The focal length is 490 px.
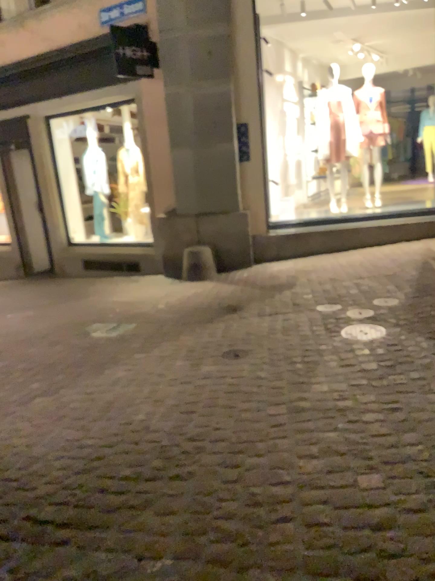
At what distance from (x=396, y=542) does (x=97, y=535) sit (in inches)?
41.1

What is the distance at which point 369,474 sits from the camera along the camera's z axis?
6.32ft

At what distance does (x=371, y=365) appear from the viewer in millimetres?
2932

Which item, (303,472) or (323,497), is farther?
(303,472)

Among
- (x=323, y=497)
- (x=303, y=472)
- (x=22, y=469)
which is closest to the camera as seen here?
(x=323, y=497)

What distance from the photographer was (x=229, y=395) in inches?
111

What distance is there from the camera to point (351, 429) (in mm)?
2268

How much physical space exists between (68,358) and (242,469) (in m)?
2.19

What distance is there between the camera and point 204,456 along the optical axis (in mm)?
2223

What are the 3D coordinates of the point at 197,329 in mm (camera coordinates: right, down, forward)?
(-164, 379, 4129)

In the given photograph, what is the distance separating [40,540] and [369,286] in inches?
141

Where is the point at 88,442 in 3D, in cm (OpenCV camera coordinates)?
(-65, 80, 248)

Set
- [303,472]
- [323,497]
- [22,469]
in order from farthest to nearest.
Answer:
[22,469] > [303,472] > [323,497]

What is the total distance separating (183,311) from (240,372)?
1713mm

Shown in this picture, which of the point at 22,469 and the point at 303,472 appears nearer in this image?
the point at 303,472

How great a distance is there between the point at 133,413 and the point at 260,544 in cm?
128

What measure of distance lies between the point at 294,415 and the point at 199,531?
35.0 inches

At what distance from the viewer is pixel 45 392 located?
126 inches

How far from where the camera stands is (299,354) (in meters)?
3.27

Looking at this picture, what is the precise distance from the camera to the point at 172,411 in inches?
107

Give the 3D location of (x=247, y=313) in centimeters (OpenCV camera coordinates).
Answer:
(27, 26, 435)

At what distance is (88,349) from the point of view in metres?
4.00
